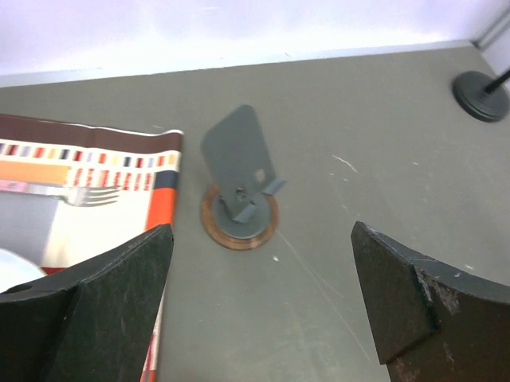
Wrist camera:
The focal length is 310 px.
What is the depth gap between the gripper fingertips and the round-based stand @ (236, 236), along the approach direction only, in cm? 11.1 cm along the approach axis.
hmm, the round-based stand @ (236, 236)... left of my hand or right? Going by the photo, left.
